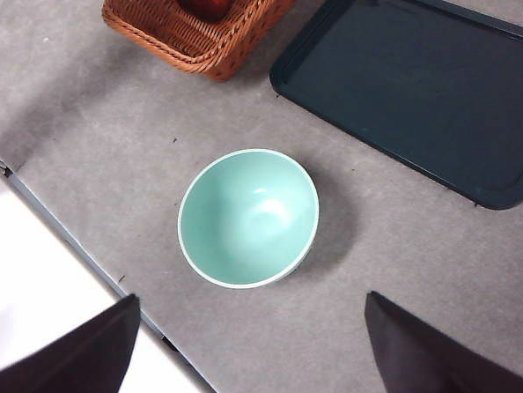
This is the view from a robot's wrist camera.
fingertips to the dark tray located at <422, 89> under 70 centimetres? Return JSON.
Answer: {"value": true}
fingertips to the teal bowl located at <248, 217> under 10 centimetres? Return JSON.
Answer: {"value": false}
